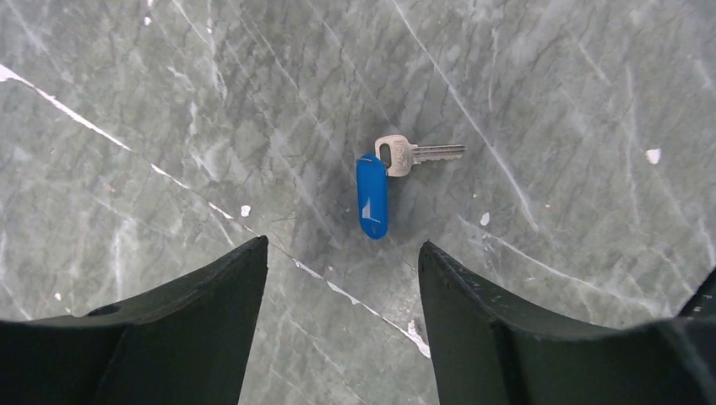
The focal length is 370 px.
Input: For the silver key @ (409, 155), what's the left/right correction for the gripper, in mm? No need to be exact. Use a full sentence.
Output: The lateral shift required before the jaws line up with the silver key @ (409, 155) is 35 mm to the right.
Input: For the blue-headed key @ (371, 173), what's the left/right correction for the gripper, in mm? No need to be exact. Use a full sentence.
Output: The lateral shift required before the jaws line up with the blue-headed key @ (371, 173) is 13 mm to the right.
